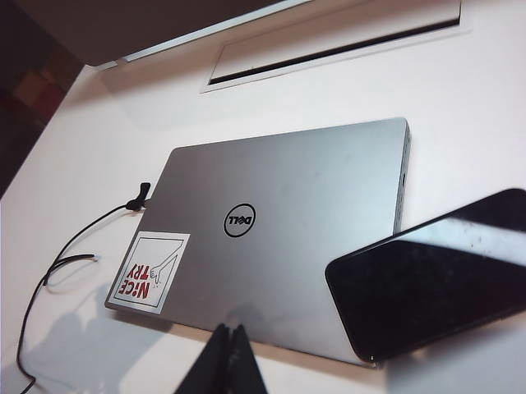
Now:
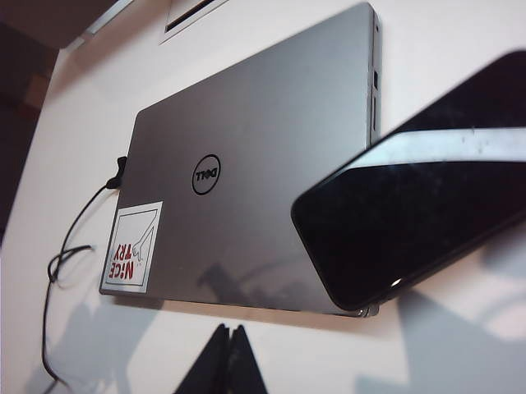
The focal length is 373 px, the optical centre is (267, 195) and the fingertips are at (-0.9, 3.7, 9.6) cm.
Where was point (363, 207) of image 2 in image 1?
[389, 280]
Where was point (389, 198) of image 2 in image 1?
[411, 277]
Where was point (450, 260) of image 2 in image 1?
[452, 336]
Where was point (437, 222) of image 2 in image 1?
[447, 303]
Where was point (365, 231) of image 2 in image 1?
[388, 300]
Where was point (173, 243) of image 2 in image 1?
[197, 274]
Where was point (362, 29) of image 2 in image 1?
[397, 140]
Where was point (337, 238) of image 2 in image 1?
[364, 301]
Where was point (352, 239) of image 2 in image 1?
[377, 304]
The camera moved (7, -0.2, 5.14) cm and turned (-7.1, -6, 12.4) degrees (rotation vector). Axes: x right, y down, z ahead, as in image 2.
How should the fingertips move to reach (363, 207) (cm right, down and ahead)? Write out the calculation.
Match in image 1: (389, 280)
Lens distortion: small
Without the rotation = (389, 280) rotated by (7.1, 6, -12.4) degrees = (442, 202)
Shift in x = 442 - 363 = 79 px
Pixels from centre = 442 - 267 = 175 px
Depth = (focal length × move right - pixels from centre × move ahead) / shift = (373 × 7 - 175 × 5.14) / 79 = (2611 - 899.5) / 79 = 1711.5 / 79 = 21.7 cm
Right of the camera = (x - centre x) × depth / focal length = (363 - 267) × 21.7 / 373 = 5.6 cm
Down from the camera = (y - centre y) × depth / focal length = (207 - 195) × 21.7 / 373 = 0.7 cm
From the fingertips = (right, down, depth) - fingertips = (5.6, 0.7, 21.7) - (-0.9, 3.7, 9.6) = (6.5, -3.0, 12.1) cm
Would closing now pinch that exact spot? no
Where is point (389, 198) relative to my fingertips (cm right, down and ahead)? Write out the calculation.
Match in image 1: (411, 277)
Lens distortion: small
Without the rotation = (411, 277) rotated by (7.1, 6, -12.4) degrees = (465, 195)
Shift in x = 465 - 389 = 76 px
Pixels from centre = 465 - 267 = 198 px
Depth = (focal length × move right - pixels from centre × move ahead) / shift = (373 × 7 - 198 × 5.14) / 76 = (2611 - 1017.72) / 76 = 1593.28 / 76 = 21.0 cm
Right of the camera = (x - centre x) × depth / focal length = (389 - 267) × 21.0 / 373 = 6.9 cm
Down from the camera = (y - centre y) × depth / focal length = (198 - 195) × 21.0 / 373 = 0.2 cm
From the fingertips = (right, down, depth) - fingertips = (6.9, 0.2, 21.0) - (-0.9, 3.7, 9.6) = (7.8, -3.5, 11.4) cm
Would closing now pinch that exact spot? no
